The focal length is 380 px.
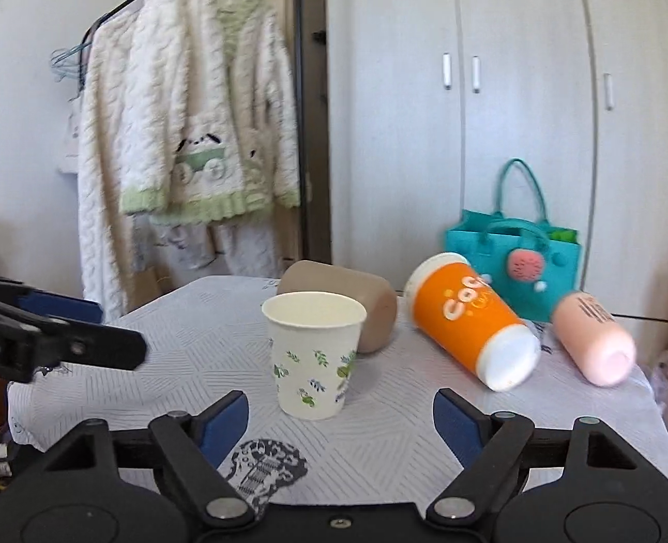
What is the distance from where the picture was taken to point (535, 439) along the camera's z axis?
0.263 feet

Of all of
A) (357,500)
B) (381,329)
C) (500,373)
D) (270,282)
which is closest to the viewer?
(357,500)

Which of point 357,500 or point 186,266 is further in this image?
point 186,266

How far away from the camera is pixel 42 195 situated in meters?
1.129

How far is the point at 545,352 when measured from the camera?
0.351m

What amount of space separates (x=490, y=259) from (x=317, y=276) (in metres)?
0.511

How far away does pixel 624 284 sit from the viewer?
2.734ft

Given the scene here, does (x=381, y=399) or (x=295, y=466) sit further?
(x=381, y=399)

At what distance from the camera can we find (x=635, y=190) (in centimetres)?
76.2

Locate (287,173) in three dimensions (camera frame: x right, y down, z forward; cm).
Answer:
(-12.3, -26.1, 99.6)

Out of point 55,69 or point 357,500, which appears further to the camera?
point 55,69

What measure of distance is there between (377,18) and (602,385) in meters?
0.981

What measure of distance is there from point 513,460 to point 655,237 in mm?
1097

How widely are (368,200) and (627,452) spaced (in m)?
0.982

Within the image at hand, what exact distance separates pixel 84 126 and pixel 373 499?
3.423 ft

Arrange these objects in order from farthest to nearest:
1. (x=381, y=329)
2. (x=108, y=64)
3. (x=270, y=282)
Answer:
(x=108, y=64)
(x=270, y=282)
(x=381, y=329)

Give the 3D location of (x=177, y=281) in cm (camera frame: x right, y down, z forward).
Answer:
(-65.2, 3.0, 151.5)

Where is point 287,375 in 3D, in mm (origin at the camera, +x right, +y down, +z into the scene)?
(-33, 72, 258)

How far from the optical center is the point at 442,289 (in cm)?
35.1

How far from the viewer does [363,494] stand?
7.84 inches

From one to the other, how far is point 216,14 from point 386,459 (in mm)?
927

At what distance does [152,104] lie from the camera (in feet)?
2.151

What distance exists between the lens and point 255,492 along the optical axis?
20.0 cm
